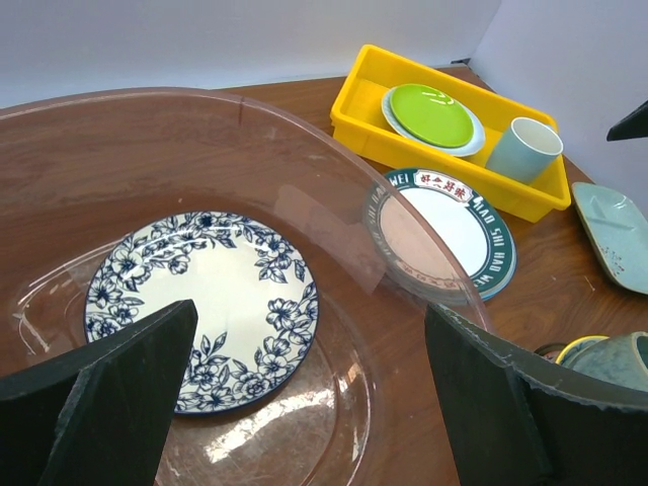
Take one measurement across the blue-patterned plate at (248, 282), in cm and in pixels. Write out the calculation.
Real size ≈ 21.4 cm
Edges: (124, 239), (290, 373)
Size in the image = √((290 − 124)² + (373 − 239)²) = 213 px
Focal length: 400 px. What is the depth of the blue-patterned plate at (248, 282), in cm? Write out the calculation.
Depth = focal length × real size ÷ size in the image = 400 × 21.4 ÷ 213 = 40.2 cm
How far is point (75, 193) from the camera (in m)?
0.39
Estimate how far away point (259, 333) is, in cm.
38.9
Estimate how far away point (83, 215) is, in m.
0.42
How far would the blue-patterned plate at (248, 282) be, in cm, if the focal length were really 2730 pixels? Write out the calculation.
Depth = focal length × real size ÷ size in the image = 2730 × 21.4 ÷ 213 = 274.3 cm
